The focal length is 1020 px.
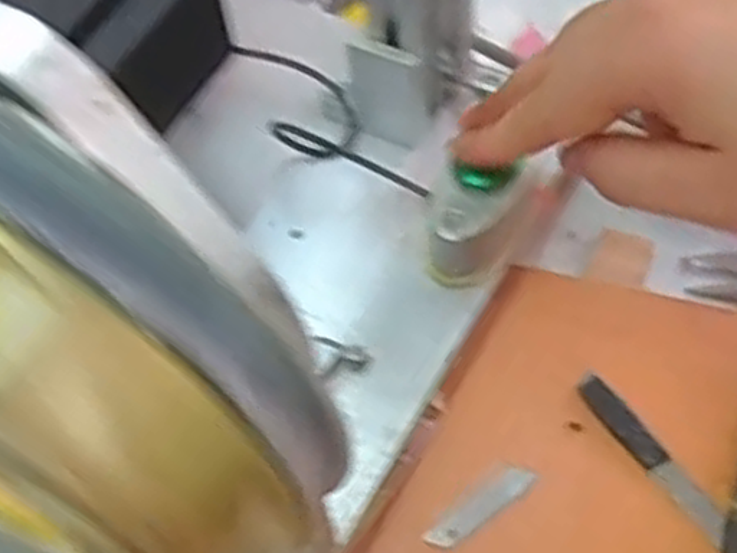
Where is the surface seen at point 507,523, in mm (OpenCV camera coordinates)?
(44, 79, 319)

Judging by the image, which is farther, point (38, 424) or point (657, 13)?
point (657, 13)

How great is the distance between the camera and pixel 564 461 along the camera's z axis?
12.99 inches

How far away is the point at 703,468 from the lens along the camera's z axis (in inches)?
12.78

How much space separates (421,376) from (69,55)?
19.7 cm

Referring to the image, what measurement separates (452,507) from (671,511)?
70mm

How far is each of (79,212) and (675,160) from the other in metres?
0.17

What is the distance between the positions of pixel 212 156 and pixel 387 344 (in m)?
0.11

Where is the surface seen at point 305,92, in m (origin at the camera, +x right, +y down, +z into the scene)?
(-0.024, -0.069, 0.403)

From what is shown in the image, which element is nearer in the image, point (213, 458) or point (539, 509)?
point (213, 458)

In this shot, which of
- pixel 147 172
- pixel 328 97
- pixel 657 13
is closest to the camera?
pixel 147 172

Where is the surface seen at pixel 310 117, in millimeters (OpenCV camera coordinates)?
(-22, -60, 399)

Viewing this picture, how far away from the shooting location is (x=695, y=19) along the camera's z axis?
255mm

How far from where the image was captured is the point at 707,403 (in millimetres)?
339

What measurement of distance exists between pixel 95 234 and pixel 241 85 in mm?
273

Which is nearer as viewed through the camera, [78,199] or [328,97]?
[78,199]

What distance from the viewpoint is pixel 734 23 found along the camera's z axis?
25.1 centimetres

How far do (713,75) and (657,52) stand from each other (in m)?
0.02

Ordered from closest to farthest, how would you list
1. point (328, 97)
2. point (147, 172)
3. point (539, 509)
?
point (147, 172) < point (539, 509) < point (328, 97)

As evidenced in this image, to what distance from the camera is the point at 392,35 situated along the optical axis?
1.173ft

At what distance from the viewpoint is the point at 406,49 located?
35.4 centimetres

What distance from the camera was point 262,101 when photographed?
1.332 feet

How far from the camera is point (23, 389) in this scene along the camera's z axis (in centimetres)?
13.5
